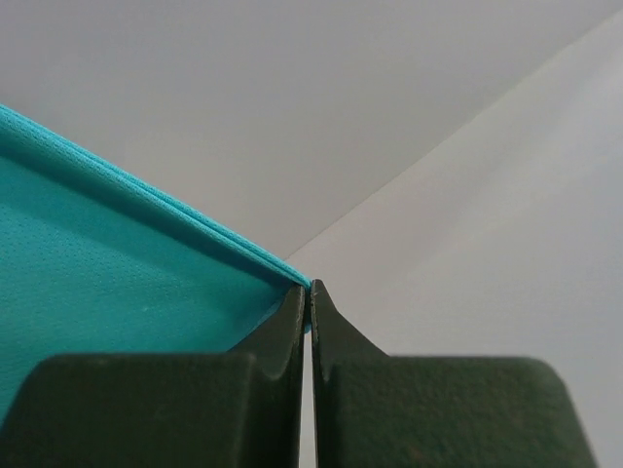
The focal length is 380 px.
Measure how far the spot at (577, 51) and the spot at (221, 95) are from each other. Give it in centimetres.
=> 54.9 centimetres
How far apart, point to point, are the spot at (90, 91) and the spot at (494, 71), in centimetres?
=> 65.7 centimetres
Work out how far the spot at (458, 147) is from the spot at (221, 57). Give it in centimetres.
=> 40.8 centimetres
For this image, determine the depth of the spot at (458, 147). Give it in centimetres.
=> 62.9 centimetres
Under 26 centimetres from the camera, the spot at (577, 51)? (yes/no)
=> no
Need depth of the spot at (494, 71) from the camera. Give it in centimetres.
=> 58.4 centimetres
